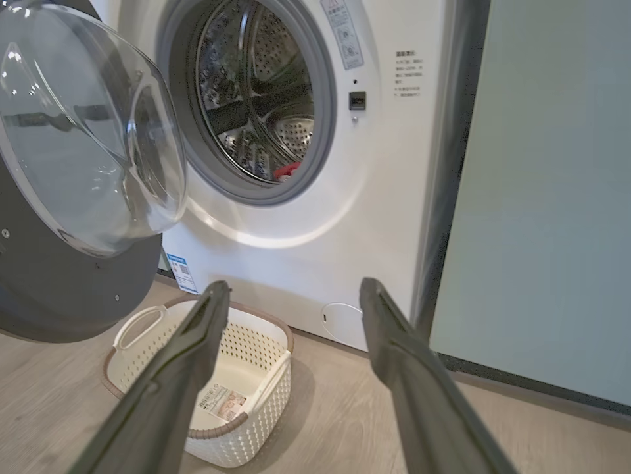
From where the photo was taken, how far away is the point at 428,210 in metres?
0.433

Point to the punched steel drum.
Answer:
(259,99)

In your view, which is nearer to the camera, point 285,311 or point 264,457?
point 264,457

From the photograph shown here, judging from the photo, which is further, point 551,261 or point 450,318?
point 450,318

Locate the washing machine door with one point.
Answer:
(82, 131)

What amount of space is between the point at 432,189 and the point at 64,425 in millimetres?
748

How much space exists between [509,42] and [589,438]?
0.590m

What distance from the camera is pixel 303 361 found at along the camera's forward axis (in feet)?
2.122

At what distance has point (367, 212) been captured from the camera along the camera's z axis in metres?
0.466

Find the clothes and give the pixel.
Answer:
[286, 170]

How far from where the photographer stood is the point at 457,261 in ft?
1.488

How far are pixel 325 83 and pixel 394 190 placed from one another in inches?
6.46

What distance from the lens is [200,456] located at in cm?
42.8

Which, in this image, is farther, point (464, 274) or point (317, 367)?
point (317, 367)

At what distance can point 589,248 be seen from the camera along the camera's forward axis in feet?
1.241

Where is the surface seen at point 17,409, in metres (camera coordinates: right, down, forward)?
(-0.601, 0.349, 0.580)

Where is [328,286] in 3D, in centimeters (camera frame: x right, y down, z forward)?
(2.3, 8.9, 58.2)

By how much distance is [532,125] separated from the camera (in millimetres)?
338

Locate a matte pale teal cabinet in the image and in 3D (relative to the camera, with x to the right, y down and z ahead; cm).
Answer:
[581, 198], at (28.5, -4.1, 35.6)

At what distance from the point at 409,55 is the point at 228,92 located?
52.4 cm

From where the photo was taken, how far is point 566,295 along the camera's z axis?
417 mm
